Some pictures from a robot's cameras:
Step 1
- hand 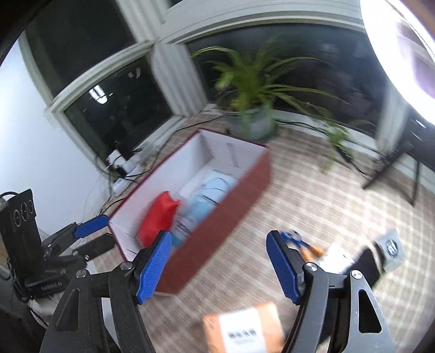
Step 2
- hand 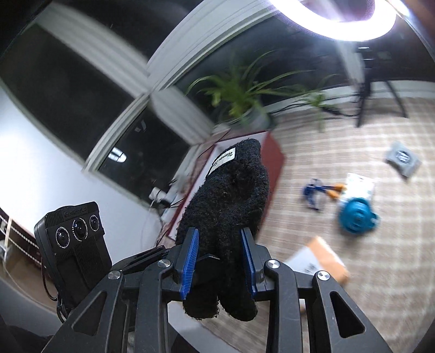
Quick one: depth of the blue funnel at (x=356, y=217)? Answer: 18.7 centimetres
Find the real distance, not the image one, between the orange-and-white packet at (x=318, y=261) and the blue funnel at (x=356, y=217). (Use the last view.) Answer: 8.9 centimetres
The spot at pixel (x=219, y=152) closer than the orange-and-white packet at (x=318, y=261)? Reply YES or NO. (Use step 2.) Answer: NO
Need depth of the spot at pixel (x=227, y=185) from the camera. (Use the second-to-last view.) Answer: 35.6 centimetres
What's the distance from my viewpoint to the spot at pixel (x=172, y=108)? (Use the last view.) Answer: 67.6 centimetres
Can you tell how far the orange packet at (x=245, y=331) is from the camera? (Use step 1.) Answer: 16.7 centimetres
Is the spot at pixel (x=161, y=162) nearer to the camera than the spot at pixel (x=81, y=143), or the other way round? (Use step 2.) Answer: The spot at pixel (x=81, y=143)
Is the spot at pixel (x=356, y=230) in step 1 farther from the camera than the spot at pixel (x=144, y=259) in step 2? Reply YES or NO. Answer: YES
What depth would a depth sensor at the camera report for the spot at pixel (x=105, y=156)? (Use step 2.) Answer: 53.8 centimetres
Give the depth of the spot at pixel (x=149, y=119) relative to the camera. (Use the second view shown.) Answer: 66.9 centimetres
